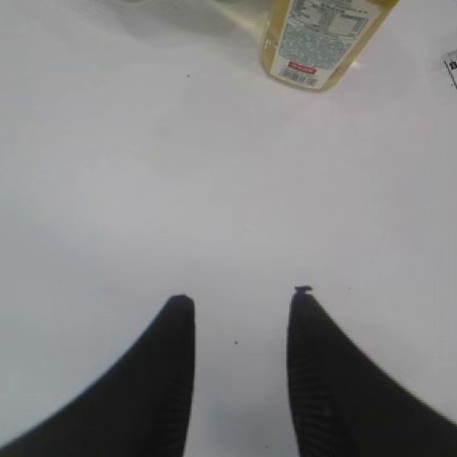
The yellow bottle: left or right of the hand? right
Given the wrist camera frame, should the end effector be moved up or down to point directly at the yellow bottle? up
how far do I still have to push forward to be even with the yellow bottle approximately 16.4 cm
